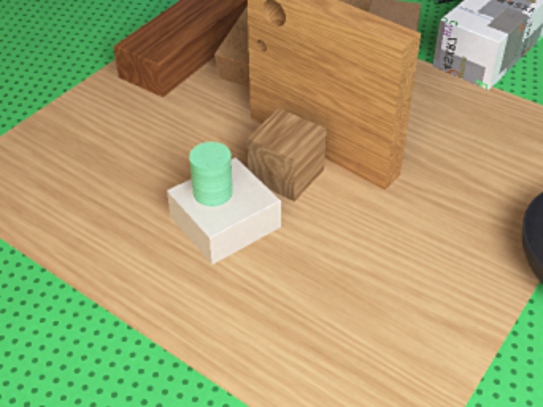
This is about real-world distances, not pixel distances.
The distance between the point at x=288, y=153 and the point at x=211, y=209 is 3.1 in.
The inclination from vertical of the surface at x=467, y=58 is 0 degrees.
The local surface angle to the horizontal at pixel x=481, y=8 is 0 degrees.
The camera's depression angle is 46 degrees.
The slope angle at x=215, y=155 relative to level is 0 degrees.
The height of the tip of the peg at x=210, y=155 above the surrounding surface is 1.6 in.
